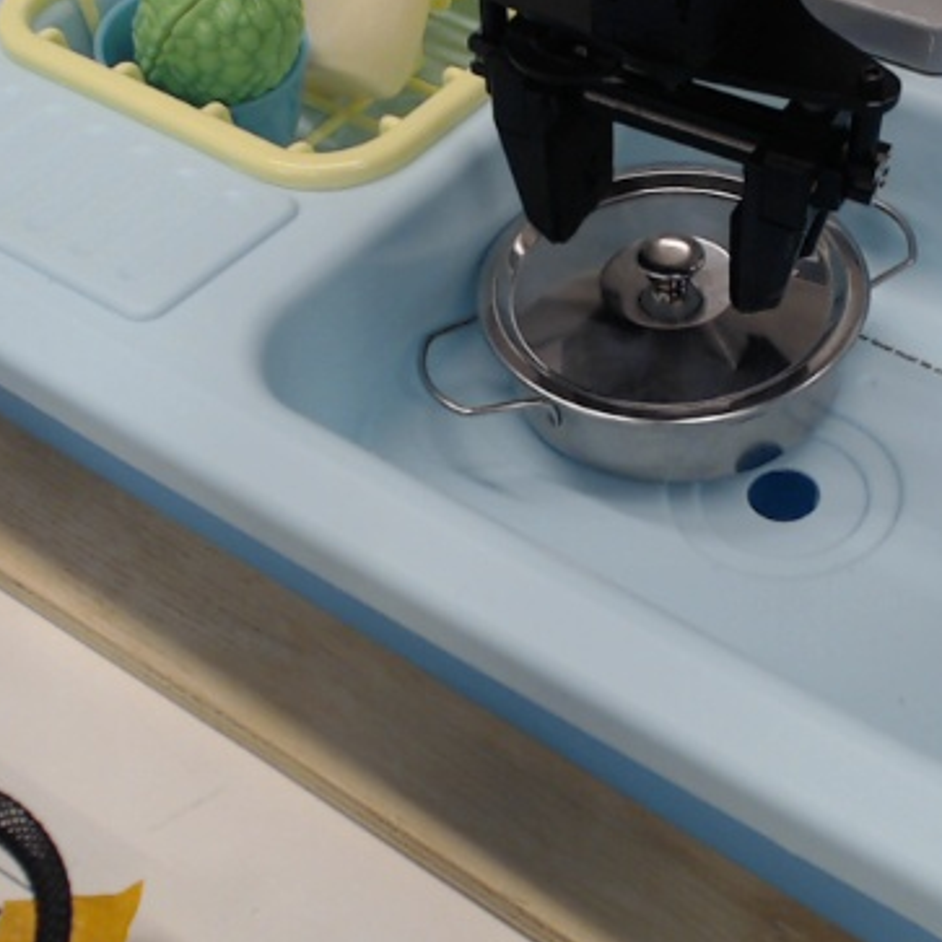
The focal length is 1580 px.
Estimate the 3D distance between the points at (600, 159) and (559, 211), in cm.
2.1
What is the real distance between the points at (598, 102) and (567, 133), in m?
0.018
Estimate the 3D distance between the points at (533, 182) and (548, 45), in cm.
3.5
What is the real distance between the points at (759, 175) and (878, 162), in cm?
2.5
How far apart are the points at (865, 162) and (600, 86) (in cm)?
6.3
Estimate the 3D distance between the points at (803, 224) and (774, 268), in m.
0.017
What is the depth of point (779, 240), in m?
0.346
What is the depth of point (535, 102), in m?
0.351
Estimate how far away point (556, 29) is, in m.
0.353
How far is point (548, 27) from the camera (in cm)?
35.2
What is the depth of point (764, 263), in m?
0.355
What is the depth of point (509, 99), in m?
0.355
